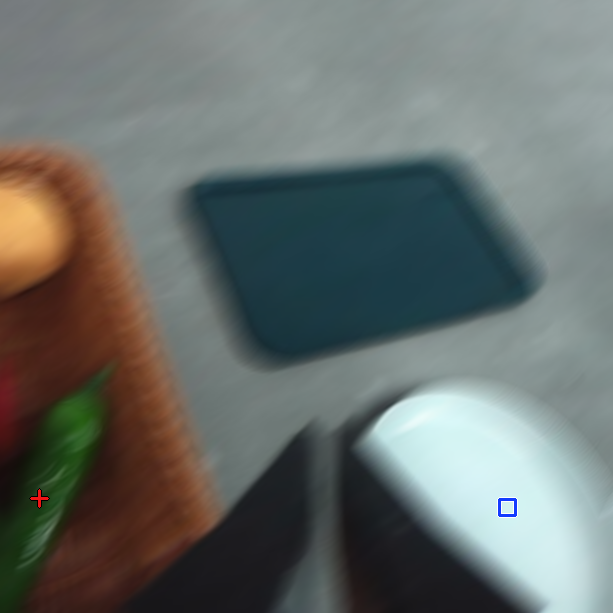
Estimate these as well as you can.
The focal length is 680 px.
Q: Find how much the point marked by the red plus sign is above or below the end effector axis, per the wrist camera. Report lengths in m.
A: down by 0.136
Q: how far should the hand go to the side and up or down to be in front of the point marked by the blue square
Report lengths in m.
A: right by 0.116; down by 0.217
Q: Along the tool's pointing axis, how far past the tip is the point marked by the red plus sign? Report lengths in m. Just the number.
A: 0.158
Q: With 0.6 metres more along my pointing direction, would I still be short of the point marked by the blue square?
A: no
